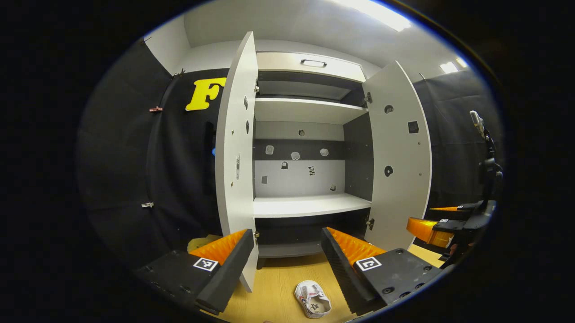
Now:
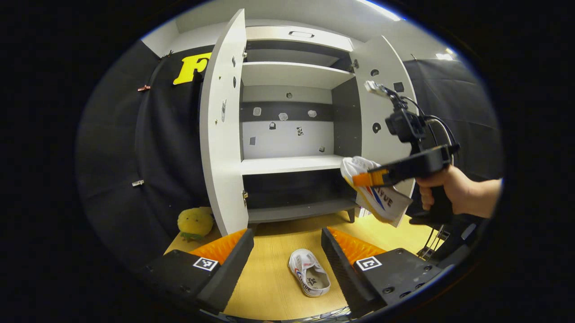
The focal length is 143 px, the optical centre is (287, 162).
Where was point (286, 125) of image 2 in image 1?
[298, 164]
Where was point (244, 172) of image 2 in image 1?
[256, 215]
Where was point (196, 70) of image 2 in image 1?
[208, 97]
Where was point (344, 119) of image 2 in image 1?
[355, 157]
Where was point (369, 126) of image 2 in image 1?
[381, 168]
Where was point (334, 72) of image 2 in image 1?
[347, 108]
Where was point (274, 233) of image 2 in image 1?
[282, 268]
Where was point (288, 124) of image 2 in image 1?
[300, 164]
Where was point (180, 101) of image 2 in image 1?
[193, 130]
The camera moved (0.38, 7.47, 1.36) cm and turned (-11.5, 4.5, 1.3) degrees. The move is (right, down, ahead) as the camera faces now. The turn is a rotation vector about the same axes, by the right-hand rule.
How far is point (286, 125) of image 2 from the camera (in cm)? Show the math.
Match in image 1: (298, 164)
Lens distortion: too large to triangulate
Depth by eye ≈ 71.2 cm
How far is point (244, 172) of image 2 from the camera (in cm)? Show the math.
Match in image 1: (256, 215)
Lens distortion: too large to triangulate
Depth by eye ≈ 42.7 cm
